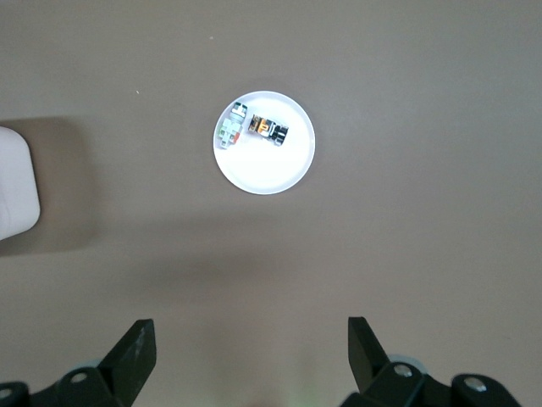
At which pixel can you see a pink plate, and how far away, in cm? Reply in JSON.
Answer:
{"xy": [264, 173], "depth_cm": 61.5}

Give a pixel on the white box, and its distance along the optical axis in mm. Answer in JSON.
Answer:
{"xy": [17, 191], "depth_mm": 566}

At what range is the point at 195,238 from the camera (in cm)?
63.8

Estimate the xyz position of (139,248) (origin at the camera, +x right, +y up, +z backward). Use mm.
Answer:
(-263, -85, -643)

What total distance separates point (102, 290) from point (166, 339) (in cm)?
16.2

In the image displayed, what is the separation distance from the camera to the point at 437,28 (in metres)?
0.577

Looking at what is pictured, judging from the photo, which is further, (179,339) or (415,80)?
(179,339)

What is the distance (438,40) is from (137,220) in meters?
0.648

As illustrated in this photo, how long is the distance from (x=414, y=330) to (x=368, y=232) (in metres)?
0.224

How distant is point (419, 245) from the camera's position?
2.069 ft

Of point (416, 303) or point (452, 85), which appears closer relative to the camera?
point (452, 85)

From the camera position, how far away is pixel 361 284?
0.644 metres

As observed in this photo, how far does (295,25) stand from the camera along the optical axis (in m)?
0.582

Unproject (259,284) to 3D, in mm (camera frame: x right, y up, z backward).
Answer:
(-26, -157, -647)

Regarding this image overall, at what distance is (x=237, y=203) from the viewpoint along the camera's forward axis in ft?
2.058

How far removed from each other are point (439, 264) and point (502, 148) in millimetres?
246

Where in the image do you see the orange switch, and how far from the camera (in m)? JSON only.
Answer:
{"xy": [269, 130], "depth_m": 0.573}

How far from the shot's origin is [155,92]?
602mm

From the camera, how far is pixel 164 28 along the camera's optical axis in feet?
1.923

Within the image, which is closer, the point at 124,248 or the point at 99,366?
the point at 99,366
